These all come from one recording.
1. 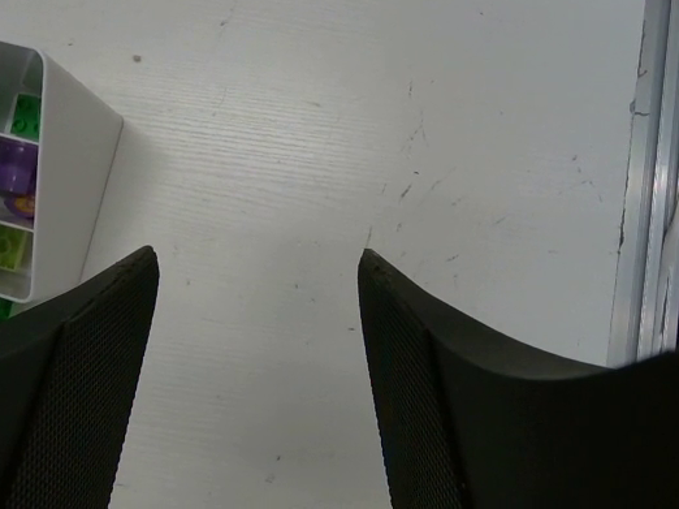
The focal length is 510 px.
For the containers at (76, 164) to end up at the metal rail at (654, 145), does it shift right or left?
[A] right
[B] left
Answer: A
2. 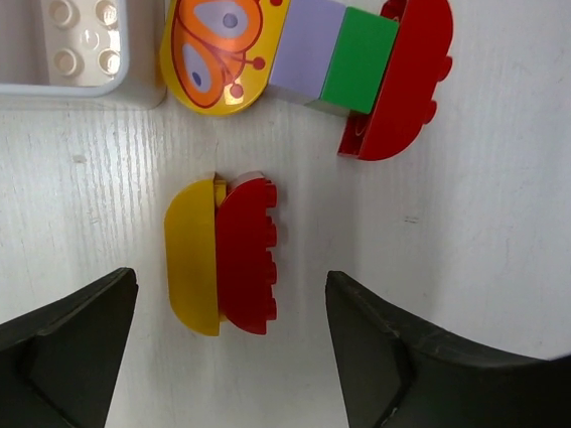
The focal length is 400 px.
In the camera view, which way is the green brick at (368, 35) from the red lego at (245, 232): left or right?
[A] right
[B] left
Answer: A
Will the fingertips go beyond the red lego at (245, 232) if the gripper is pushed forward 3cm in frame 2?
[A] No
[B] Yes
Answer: B
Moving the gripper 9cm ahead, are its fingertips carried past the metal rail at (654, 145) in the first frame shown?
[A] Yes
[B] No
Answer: B
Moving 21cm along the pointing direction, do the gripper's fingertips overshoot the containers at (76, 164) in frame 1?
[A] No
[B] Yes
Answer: B
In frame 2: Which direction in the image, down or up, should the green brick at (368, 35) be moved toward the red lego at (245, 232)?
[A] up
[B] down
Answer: B
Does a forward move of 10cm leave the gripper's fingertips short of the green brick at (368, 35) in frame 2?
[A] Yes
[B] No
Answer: B
